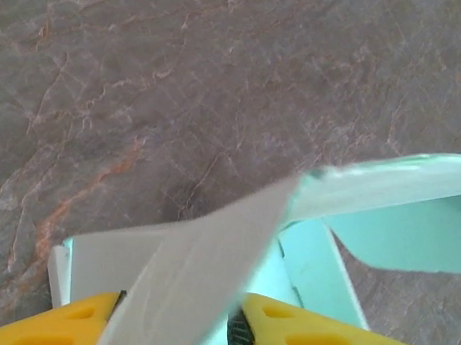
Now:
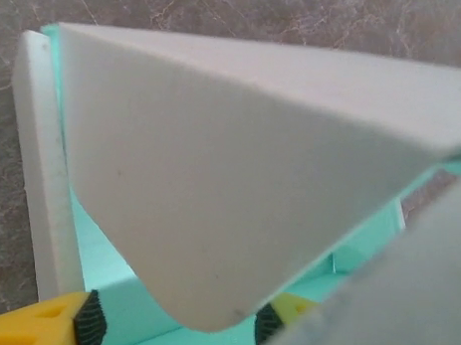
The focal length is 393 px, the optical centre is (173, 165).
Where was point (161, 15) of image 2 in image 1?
[186, 207]
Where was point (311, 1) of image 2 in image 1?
[306, 145]
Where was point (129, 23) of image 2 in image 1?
[163, 222]
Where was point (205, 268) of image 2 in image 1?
out of view
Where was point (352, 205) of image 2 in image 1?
moved
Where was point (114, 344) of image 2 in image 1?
out of view
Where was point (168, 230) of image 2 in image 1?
out of view
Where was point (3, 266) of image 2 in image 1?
out of view
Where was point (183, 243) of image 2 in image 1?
out of view
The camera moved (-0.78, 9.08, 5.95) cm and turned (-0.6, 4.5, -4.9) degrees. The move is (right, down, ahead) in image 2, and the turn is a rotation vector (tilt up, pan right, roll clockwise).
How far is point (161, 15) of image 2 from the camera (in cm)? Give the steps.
In image 1: (186, 207)
Lens distortion: small
Without the rotation = (186, 207) rotated by (0.6, -4.5, 4.9) degrees = (152, 203)
Parallax in y = 203 − 15 = 188 px
Pixels from centre = 203 − 165 = 38 px
Depth = (focal length × move down − pixels from centre × move ahead) / parallax = (393 × 9.08 − 38 × 5.95) / 188 = (3568.44 − 226.1) / 188 = 3342.34 / 188 = 17.8 cm
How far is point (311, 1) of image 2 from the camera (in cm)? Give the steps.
In image 1: (306, 145)
Lens distortion: small
Without the rotation = (306, 145) rotated by (0.6, -4.5, 4.9) degrees = (274, 151)
Parallax in y = 151 − 1 = 150 px
Pixels from centre = 151 − 165 = -14 px
Depth = (focal length × move down − pixels from centre × move ahead) / parallax = (393 × 9.08 − (-14) × 5.95) / 150 = (3568.44 − (-83.3)) / 150 = 3651.74 / 150 = 24.3 cm
